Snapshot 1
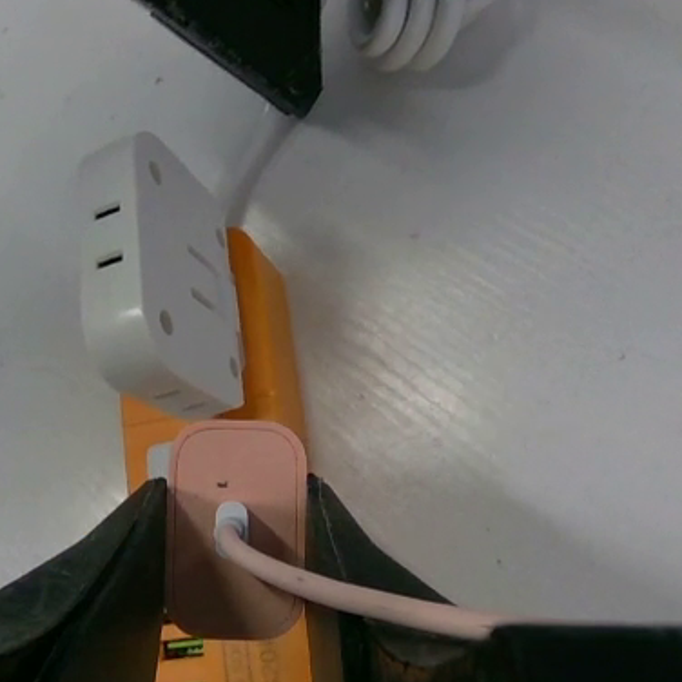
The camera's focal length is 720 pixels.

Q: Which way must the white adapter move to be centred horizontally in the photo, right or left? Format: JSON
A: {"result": "right"}
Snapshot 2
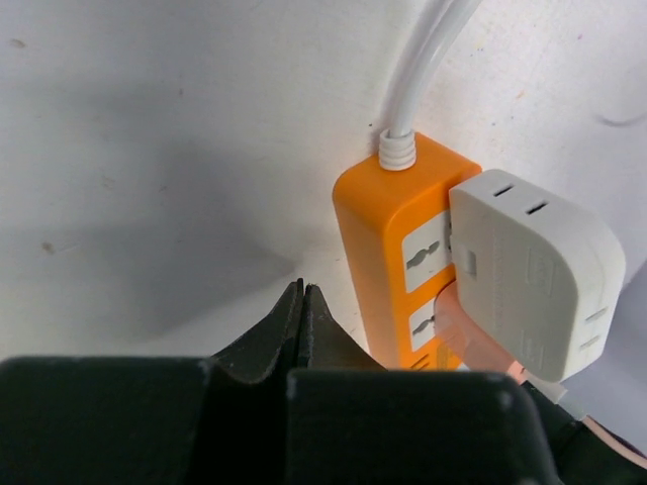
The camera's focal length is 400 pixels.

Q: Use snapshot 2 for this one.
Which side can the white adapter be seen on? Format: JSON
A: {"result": "right"}
